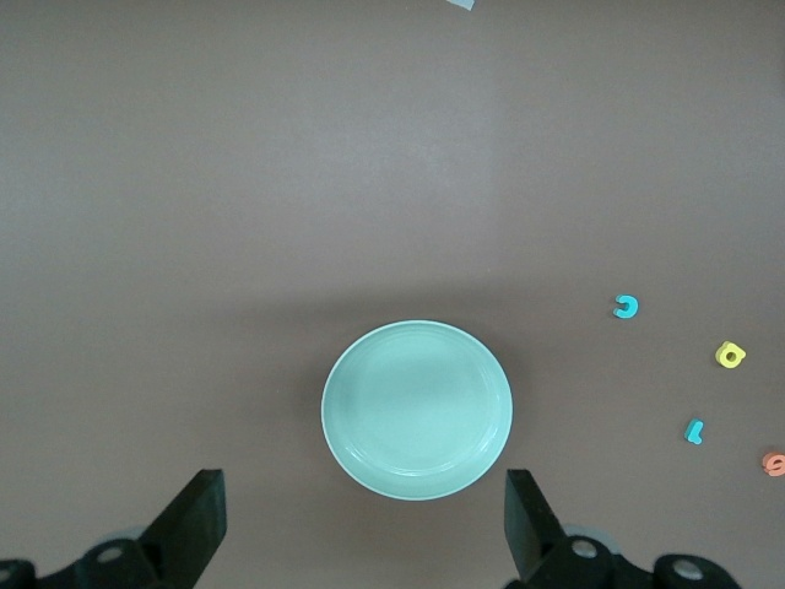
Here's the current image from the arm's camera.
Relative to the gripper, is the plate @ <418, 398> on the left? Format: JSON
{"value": false}
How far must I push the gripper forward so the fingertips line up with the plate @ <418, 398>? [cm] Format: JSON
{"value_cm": 34.1}
